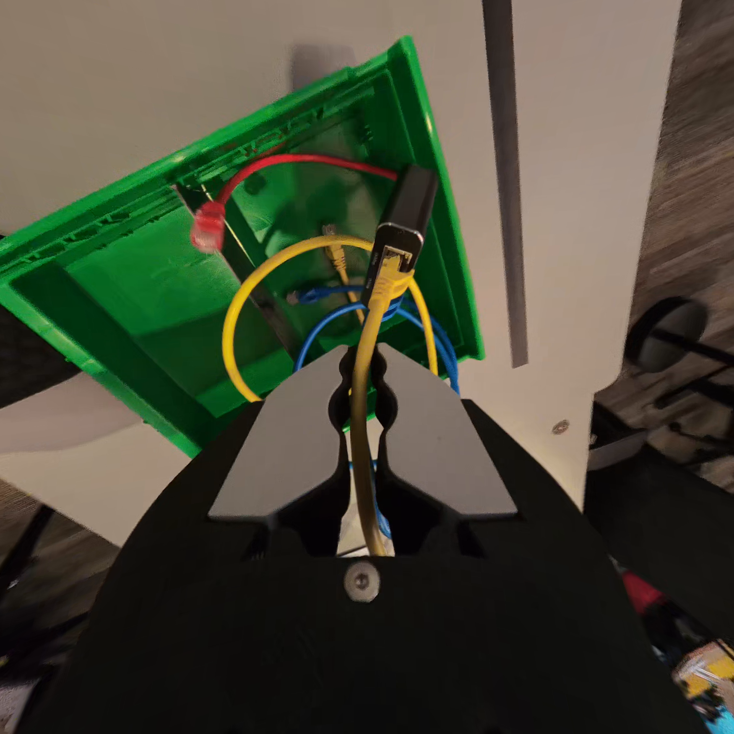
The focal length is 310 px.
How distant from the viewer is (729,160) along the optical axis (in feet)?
3.804

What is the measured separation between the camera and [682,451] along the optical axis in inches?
86.39

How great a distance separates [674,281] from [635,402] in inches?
28.35

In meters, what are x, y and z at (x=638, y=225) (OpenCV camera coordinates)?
(0.318, -0.165, 0.361)

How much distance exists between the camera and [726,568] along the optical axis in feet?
2.579

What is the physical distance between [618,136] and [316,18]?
297mm

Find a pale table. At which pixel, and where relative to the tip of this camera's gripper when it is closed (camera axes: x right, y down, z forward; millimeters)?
(119,79), offset (-162, -182, 58)

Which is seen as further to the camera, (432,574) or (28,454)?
(28,454)

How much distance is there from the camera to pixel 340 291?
28.7 cm

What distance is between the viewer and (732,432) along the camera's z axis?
77.21 inches

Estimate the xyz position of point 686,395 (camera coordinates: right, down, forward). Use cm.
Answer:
(186.7, 16.4, 179.8)

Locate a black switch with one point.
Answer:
[405, 222]

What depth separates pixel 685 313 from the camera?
4.609ft

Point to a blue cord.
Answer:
(311,333)

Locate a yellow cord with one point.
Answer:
(359, 397)

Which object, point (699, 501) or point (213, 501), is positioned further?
point (699, 501)

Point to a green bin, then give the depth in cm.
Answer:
[131, 302], 26.8 cm

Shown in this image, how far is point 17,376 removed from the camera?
0.257 m

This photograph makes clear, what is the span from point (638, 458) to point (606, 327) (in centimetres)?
69.7

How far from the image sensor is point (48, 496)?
1.121 ft

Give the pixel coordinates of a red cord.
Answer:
[298,158]

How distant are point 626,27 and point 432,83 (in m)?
0.177

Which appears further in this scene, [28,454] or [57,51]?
[28,454]
